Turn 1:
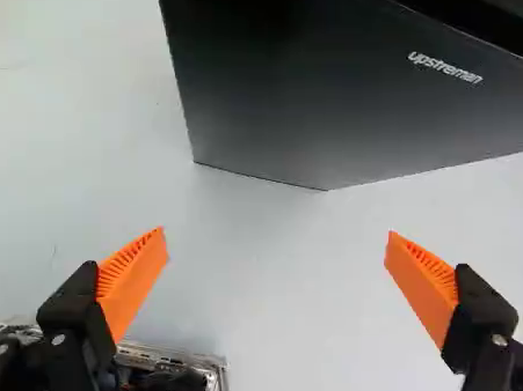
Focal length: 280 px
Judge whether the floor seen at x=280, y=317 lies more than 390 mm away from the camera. yes
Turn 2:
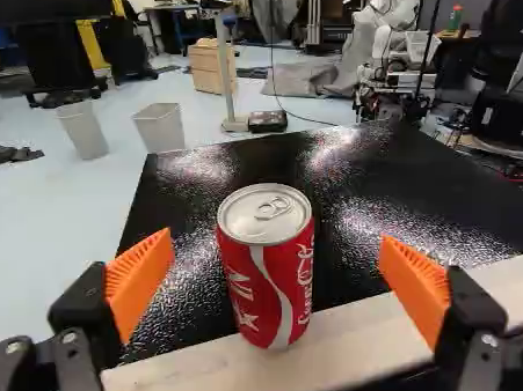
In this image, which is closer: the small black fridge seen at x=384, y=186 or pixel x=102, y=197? small black fridge seen at x=384, y=186
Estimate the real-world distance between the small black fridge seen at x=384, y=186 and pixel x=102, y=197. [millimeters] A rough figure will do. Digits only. 1890
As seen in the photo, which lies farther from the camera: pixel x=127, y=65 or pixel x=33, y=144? pixel x=127, y=65
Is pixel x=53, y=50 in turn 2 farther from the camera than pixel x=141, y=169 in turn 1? yes
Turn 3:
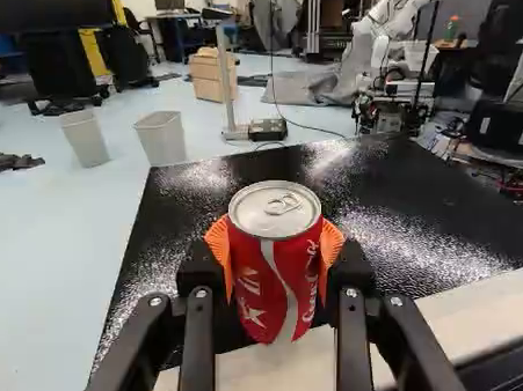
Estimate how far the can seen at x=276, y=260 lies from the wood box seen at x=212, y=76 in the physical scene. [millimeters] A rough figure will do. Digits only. 3671
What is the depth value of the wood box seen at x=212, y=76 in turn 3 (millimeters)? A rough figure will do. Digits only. 3437
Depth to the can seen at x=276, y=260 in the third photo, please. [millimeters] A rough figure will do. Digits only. 156
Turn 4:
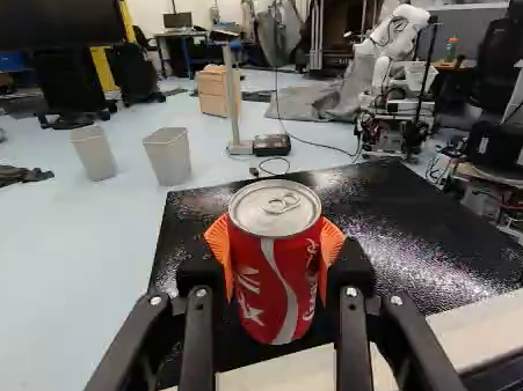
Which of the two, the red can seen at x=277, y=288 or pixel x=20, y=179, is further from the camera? pixel x=20, y=179
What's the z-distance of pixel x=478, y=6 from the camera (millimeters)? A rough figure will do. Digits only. 2432
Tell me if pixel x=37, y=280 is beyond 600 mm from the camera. yes
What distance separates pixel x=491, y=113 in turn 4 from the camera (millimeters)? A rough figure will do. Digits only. 2047
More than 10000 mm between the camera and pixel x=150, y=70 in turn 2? no
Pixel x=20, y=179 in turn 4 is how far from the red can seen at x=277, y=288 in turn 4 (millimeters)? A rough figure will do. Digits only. 3072
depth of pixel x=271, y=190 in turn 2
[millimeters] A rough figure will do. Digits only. 177
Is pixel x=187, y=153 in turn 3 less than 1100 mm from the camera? no
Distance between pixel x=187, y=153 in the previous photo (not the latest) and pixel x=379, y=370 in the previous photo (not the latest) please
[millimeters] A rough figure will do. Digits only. 2384
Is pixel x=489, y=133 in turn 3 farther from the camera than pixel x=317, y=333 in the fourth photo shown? yes
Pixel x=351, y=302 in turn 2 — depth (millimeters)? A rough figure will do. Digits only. 226
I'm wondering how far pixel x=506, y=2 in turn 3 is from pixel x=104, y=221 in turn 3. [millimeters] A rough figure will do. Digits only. 2910
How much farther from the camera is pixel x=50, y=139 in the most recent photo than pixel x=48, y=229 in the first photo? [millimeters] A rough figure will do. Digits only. 2582
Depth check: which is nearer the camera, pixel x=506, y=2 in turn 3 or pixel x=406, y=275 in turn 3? pixel x=406, y=275 in turn 3
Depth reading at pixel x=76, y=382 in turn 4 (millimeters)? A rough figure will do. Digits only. 1032
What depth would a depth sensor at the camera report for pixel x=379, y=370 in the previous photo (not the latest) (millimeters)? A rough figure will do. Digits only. 199
